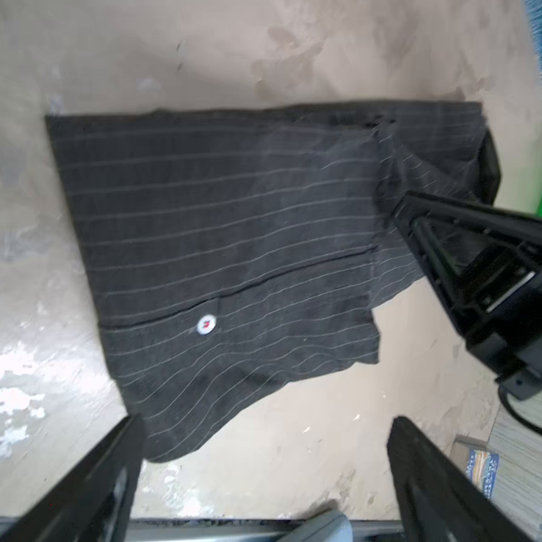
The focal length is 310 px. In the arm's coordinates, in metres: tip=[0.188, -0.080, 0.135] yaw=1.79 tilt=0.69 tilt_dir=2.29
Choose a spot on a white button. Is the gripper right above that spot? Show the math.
White button: at (208, 320)
Spot straight below the gripper: (162, 334)
Error right in the picture ≈ 0.027 m
Error up in the picture ≈ 0.002 m
Picture right, in the arm's axes = (cos(yaw), sin(yaw)) = (cos(1.79), sin(1.79)) = (-0.217, 0.976)
Picture up, in the arm's axes = (-sin(yaw), cos(yaw)) = (-0.976, -0.217)
Move = error right × picture right + error up × picture up = 0.027 × (-0.217, 0.976) + 0.002 × (-0.976, -0.217) = (-0.008, 0.026) m
Target = tip + move = (0.188, -0.080) + (-0.008, 0.026) = (0.180, -0.054) m
Distance to move = √((-0.008)² + 0.026²) = 0.027 m
Lined up (within 0.02 m)? 0.027 ≥ 0.02, so no
